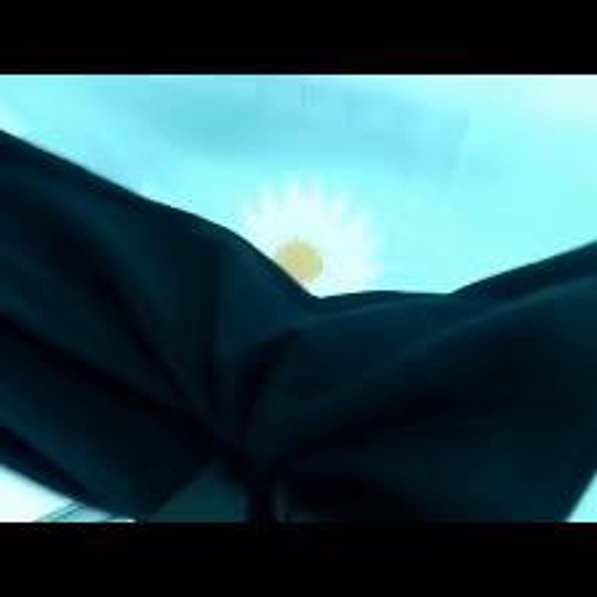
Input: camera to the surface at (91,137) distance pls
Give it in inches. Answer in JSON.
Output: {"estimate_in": 19}
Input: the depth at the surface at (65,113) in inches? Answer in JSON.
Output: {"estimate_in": 20}
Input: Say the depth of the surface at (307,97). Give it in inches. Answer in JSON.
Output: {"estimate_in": 17}
